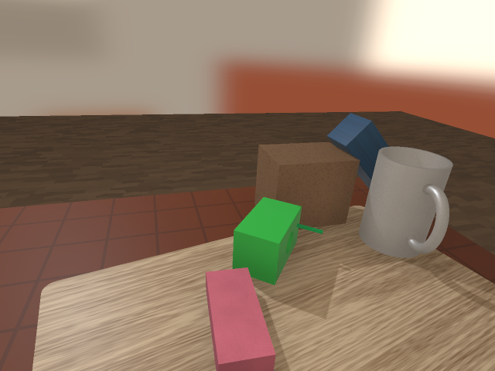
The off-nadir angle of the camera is 65 degrees.
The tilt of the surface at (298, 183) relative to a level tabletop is 90 degrees.
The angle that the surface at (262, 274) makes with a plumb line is 0 degrees.
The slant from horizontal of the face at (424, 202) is 90 degrees.
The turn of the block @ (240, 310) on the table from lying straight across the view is 78 degrees.
